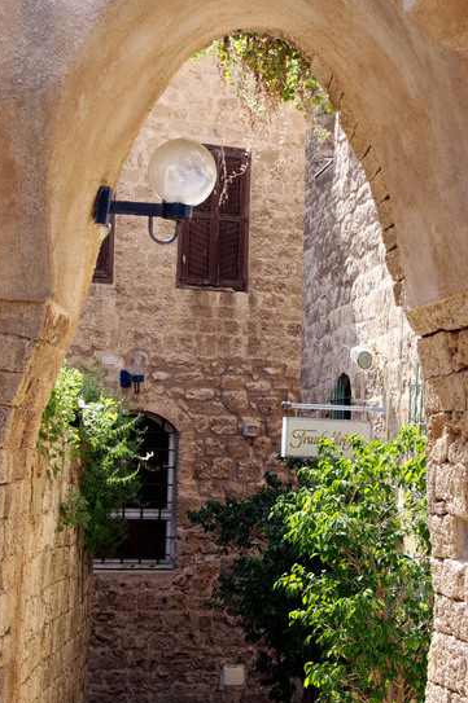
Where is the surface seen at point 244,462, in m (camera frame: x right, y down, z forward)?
(0.11, 1.19, 11.82)

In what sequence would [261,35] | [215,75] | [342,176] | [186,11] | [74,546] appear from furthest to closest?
[215,75] → [342,176] → [74,546] → [261,35] → [186,11]

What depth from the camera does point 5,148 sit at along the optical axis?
4.42 meters

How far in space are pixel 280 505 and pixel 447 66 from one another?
3.74m

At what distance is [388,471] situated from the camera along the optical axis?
6.61 m

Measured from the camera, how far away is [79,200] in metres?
5.00

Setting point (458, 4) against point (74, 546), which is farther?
point (74, 546)

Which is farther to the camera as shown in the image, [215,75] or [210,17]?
[215,75]

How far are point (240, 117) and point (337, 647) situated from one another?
7112 millimetres

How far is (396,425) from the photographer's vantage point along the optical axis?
8.07 m

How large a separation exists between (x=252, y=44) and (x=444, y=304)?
7.33 ft

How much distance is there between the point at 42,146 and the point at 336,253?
242 inches

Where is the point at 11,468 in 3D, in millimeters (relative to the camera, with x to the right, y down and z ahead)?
(-972, 509, 4872)

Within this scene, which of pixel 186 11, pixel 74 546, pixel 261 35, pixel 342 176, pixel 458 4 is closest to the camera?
pixel 458 4

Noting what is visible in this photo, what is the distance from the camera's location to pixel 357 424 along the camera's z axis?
786 cm

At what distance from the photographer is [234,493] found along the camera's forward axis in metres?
11.7

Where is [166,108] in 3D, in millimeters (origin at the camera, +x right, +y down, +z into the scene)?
(-712, -2578, 11960)

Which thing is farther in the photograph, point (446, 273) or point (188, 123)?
point (188, 123)

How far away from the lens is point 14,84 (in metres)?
4.32

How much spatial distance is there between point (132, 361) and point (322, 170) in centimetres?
275

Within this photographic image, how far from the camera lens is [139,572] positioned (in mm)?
11369

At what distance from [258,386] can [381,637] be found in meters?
5.97

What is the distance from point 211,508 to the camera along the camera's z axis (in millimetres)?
9038
